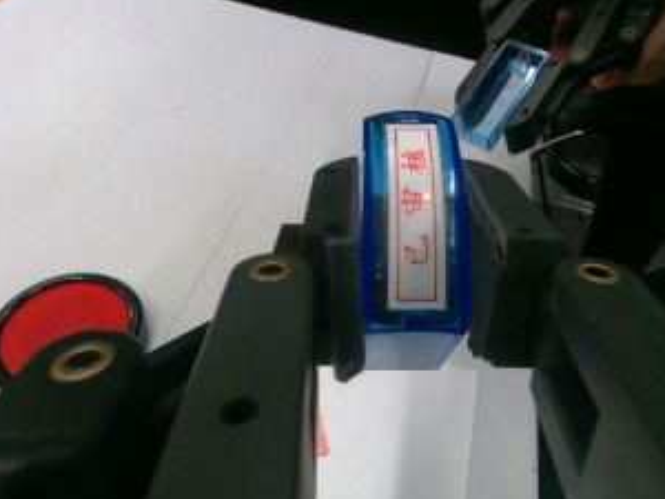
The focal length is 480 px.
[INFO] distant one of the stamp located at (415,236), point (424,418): Point (424,418)
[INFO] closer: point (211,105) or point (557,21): Point (557,21)
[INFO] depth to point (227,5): 50.8 centimetres
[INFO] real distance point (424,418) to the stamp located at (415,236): 18.0 centimetres
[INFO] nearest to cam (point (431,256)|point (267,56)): Point (431,256)
